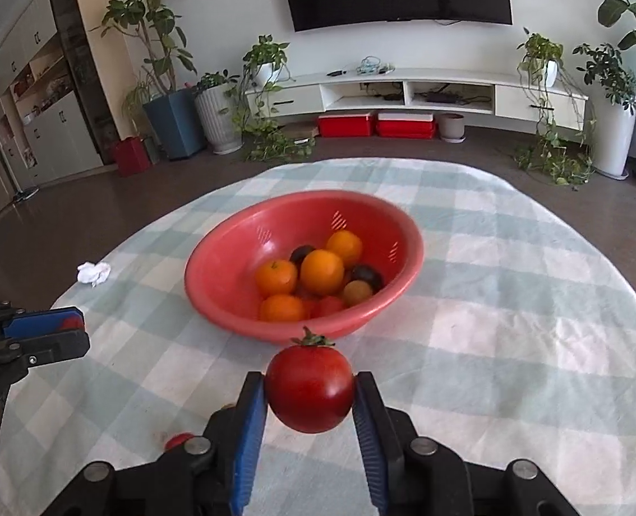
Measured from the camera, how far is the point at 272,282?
11.28 inches

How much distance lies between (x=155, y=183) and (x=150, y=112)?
0.602m

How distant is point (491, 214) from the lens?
362mm

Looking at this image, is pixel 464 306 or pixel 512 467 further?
pixel 464 306

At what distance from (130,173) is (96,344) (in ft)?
8.771

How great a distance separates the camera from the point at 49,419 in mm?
223

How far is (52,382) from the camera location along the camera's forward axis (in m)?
0.261

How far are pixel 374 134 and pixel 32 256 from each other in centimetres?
242.7

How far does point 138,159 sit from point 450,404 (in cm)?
281.6

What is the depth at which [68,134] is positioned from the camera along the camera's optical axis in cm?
277.2

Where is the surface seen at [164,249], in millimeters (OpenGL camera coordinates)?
(-204, 15, -425)

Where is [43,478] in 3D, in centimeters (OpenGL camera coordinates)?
(-23.2, -17.7, -17.2)

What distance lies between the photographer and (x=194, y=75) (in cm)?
222.3

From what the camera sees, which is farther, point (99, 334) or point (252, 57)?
point (252, 57)

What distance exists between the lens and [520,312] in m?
0.244

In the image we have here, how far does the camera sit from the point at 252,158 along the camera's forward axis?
207.0 cm

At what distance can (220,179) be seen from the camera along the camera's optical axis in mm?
1904

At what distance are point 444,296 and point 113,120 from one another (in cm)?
317.3

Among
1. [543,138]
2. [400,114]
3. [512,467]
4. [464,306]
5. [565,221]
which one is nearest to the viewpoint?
[512,467]

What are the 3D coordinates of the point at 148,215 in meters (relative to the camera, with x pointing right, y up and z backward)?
(-0.935, 0.256, -1.747)

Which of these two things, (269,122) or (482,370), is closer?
(482,370)

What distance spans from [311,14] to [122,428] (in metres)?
2.252

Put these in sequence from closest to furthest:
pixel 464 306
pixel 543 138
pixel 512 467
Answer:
pixel 512 467, pixel 464 306, pixel 543 138
